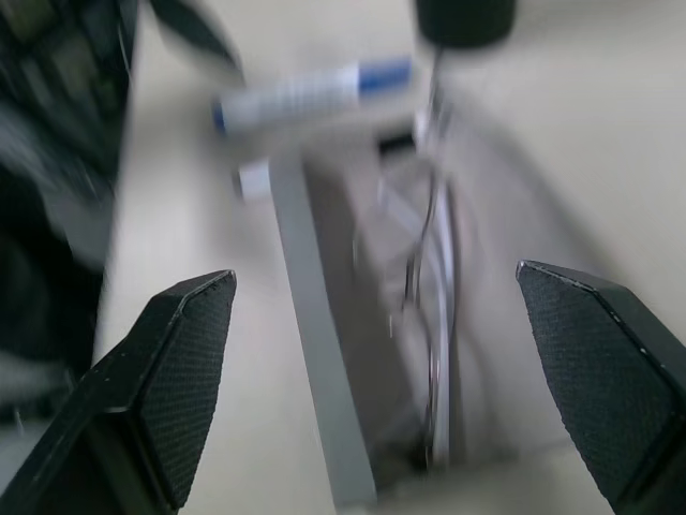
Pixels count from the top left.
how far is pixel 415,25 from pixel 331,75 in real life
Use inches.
About 3 inches.
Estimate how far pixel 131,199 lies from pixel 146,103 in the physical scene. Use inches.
About 4 inches.
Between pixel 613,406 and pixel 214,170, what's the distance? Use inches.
About 9 inches.
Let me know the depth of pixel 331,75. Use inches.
About 10 inches.
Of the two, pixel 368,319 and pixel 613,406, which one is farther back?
Pixel 368,319.
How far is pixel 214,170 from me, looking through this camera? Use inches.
About 10 inches.
